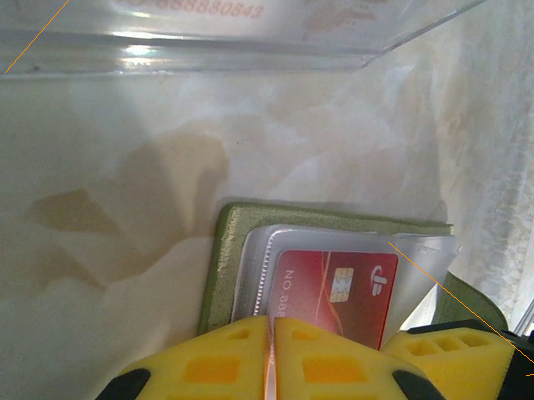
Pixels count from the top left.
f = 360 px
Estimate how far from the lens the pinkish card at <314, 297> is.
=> 10.2 cm.
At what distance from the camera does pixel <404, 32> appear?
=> Roughly 12.4 cm.
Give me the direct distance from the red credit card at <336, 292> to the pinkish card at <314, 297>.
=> I'd say 1.0 cm.
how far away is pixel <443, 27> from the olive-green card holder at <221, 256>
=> roughly 13.2 cm
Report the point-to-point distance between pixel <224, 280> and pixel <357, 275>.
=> Roughly 5.0 cm in a straight line.
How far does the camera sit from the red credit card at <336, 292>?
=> Around 10.8 cm.
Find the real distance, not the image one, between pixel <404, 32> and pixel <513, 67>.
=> Roughly 14.3 cm.
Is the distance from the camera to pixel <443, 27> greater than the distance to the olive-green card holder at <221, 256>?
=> yes
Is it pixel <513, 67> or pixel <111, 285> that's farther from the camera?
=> Pixel <513, 67> sits farther back.
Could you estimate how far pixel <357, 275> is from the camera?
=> The camera is 11.5 cm from pixel <357, 275>.
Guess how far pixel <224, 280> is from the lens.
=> Maybe 8.5 cm.
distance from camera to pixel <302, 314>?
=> It's roughly 10.0 cm from the lens.
